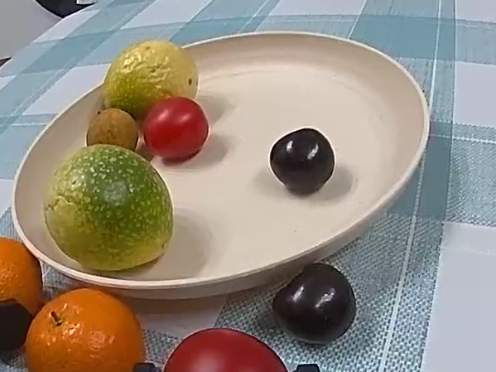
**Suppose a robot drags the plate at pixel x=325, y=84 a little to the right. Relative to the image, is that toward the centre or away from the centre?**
Away from the centre

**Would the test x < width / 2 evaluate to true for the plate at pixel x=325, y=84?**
No

